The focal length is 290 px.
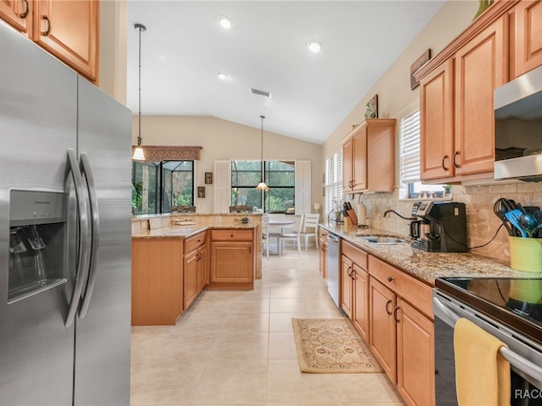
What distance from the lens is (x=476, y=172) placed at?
1.45 m

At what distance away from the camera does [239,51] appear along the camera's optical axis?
153 inches

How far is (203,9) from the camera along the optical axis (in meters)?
3.11

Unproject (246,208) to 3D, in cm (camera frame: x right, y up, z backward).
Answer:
(-49, -11, -593)

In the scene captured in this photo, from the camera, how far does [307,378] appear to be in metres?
2.03

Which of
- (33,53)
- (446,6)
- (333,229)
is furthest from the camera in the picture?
(333,229)

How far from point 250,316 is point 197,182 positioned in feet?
17.5

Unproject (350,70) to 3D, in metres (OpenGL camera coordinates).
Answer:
(1.01, 1.68, -3.59)

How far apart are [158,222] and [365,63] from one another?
3306 millimetres

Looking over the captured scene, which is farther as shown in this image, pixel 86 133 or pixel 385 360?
pixel 385 360

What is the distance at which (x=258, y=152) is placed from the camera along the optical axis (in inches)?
310

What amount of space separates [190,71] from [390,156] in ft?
12.0

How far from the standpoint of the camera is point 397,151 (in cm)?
316

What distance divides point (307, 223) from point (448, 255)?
5557mm

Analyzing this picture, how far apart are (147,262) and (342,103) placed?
3772 mm

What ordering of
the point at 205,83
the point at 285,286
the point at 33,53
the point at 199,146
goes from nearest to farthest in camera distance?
the point at 33,53
the point at 285,286
the point at 205,83
the point at 199,146

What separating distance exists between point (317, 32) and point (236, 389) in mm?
3290

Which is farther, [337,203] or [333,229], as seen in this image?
[337,203]

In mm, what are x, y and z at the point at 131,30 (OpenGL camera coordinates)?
(-1779, 2211, -3727)

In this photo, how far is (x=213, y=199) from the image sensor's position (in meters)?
7.81

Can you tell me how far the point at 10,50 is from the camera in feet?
2.64

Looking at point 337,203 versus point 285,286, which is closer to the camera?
point 285,286

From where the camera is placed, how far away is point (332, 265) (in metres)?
3.40
